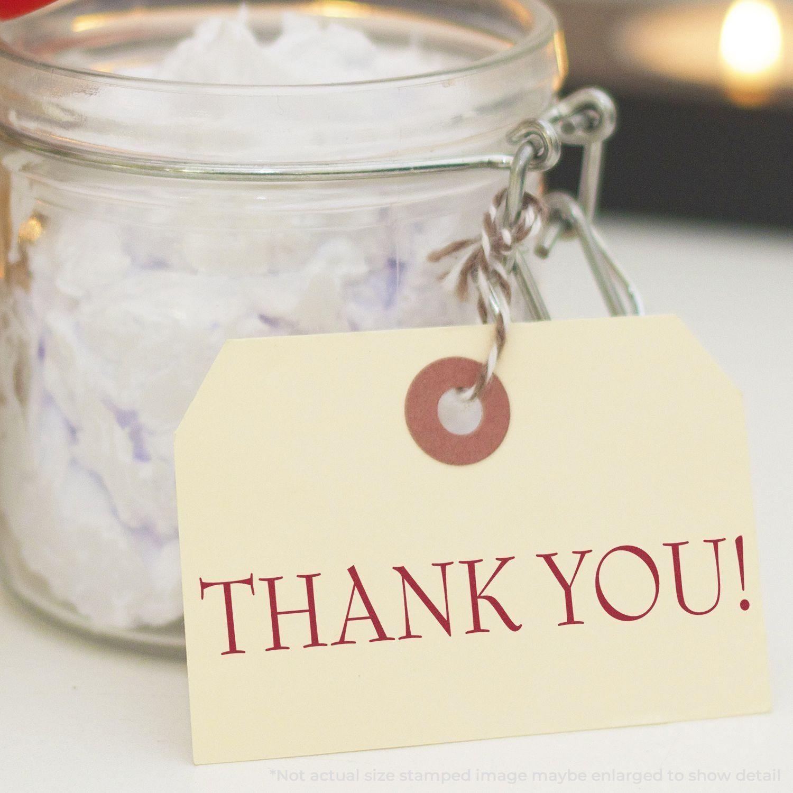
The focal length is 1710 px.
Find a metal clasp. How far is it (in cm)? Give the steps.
Location: (580, 213)
Opposite edges: (550, 318), (580, 91)
Size in the image = sqrt((580 - 550)**2 + (318 - 91)**2) = 229 px
Actual size ~ 2.7 cm
Depth = focal length * actual size / size in the image = 1710 * 2.7 / 229 = 20.2 cm
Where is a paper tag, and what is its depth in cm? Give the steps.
Location: (466, 543)
Opposite edges: (184, 563), (751, 523)
Size in the image = sqrt((751 - 184)**2 + (563 - 523)**2) = 568 px
Actual size ~ 5.9 cm
Depth = focal length * actual size / size in the image = 1710 * 5.9 / 568 = 17.8 cm
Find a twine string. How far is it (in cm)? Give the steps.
Location: (491, 274)
Opposite edges: (469, 400), (505, 190)
Size in the image = sqrt((505 - 469)**2 + (400 - 190)**2) = 213 px
Actual size ~ 2.2 cm
Depth = focal length * actual size / size in the image = 1710 * 2.2 / 213 = 17.7 cm
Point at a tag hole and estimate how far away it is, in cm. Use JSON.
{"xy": [459, 413], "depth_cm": 17.9}
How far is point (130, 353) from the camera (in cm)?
18.1
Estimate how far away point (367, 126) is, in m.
0.179
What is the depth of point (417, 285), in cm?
18.6
